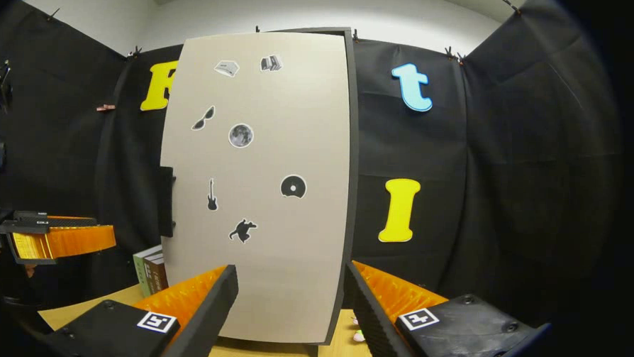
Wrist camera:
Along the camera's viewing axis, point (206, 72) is 0.39 meters out.
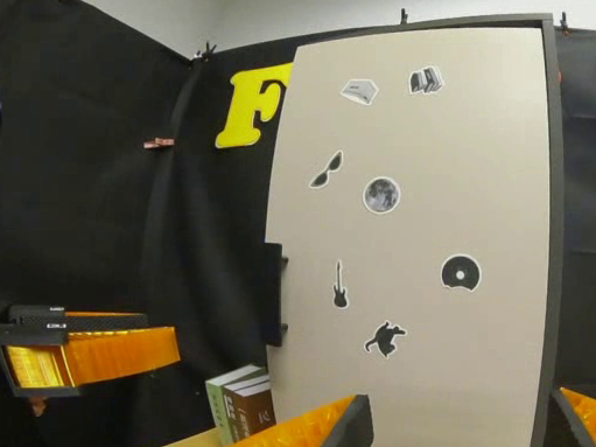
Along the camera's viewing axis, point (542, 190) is 0.33 meters out.
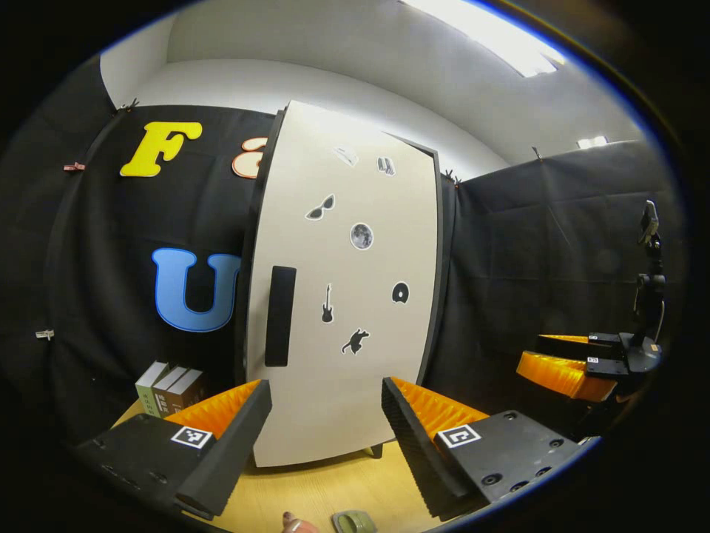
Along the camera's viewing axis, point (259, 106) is 0.81 meters out.
